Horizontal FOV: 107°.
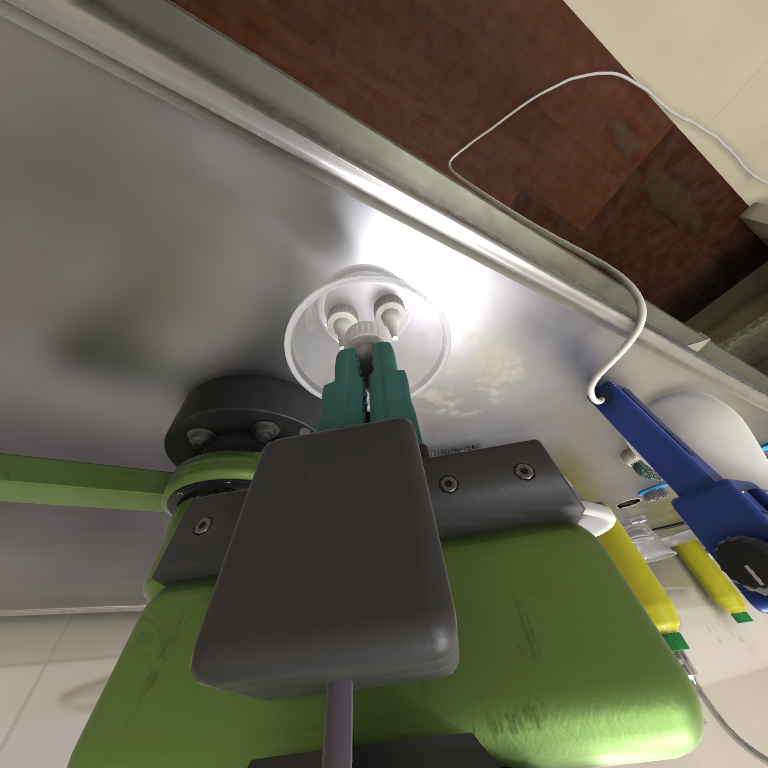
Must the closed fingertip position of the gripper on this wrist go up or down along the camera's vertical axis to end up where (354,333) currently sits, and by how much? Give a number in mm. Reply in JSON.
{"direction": "up", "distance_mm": 19}

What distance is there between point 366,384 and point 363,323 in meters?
0.04

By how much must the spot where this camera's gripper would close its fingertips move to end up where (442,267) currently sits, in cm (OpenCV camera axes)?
(5.5, -8.3, 6.7)

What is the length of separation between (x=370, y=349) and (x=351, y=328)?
1.9 cm

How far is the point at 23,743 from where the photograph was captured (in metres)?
0.28

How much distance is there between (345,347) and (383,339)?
0.073 ft

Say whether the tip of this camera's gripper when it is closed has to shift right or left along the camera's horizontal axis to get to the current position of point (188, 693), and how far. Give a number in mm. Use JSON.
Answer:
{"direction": "left", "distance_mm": 23}

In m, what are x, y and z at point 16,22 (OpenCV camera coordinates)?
(-0.164, -0.162, 0.126)

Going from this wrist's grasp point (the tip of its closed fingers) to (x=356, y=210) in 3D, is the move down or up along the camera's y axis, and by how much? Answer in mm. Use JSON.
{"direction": "up", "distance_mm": 108}

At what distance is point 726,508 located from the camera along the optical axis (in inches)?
9.61

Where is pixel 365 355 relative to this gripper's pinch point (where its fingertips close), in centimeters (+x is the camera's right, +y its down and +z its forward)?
(-0.2, -0.6, -0.3)

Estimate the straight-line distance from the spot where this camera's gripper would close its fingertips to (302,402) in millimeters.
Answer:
150

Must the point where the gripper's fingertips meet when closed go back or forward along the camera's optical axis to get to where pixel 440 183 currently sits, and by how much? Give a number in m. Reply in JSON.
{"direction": "forward", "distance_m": 0.043}

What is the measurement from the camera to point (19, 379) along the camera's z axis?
260 mm

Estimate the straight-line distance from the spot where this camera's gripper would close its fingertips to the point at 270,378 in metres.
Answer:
0.16

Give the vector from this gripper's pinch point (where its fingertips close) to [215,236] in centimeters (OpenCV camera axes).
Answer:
(-10.7, -9.2, 3.6)

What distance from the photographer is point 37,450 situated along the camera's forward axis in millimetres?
332

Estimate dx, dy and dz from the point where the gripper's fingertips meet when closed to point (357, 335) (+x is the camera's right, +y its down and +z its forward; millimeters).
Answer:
(-6, -17, -1)

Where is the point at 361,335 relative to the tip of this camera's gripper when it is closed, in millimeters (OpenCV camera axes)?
(-4, -17, -2)

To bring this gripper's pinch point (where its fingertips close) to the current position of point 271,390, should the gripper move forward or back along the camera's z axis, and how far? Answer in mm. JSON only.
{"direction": "forward", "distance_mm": 115}
